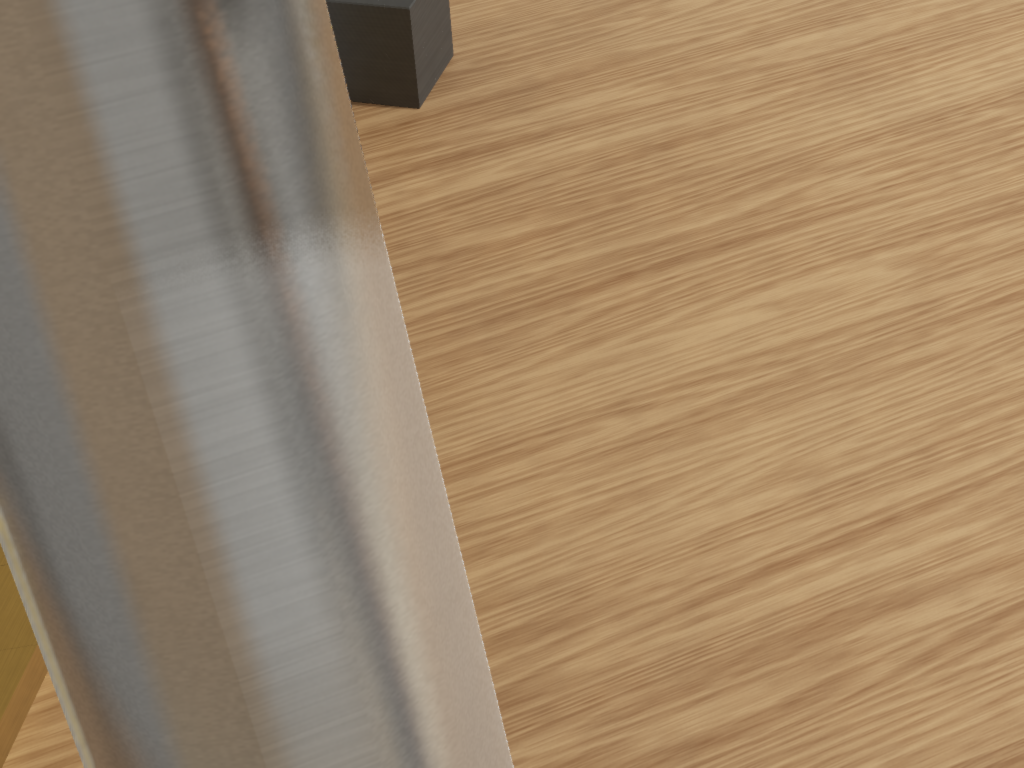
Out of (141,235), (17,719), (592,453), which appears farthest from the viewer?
(592,453)

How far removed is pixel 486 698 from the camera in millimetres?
233

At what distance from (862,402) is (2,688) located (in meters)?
0.340

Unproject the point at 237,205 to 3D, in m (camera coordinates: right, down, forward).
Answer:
(-0.034, -0.022, 0.184)

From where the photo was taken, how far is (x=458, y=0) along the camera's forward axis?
885mm

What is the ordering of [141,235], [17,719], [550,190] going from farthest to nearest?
[550,190]
[17,719]
[141,235]

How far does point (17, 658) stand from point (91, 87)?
376 mm

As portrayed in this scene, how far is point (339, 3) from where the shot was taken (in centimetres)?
76.4

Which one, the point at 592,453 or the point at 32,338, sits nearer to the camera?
the point at 32,338

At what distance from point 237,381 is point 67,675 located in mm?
54

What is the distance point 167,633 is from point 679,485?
38.9 centimetres

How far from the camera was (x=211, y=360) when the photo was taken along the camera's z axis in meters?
0.187

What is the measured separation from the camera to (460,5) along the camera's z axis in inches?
34.65

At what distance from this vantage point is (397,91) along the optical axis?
0.789m

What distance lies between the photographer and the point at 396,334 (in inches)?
8.31

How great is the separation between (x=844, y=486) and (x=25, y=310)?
1.411 ft

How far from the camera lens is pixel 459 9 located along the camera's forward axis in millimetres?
876

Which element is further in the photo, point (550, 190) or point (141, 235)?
point (550, 190)

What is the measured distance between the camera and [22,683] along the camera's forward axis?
1.644 feet

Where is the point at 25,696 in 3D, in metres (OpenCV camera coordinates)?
(-0.163, 0.105, 0.504)

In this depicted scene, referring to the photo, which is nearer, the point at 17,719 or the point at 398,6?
the point at 17,719

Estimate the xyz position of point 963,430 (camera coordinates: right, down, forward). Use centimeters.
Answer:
(17.7, 1.8, 58.8)

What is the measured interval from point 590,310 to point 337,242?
464mm
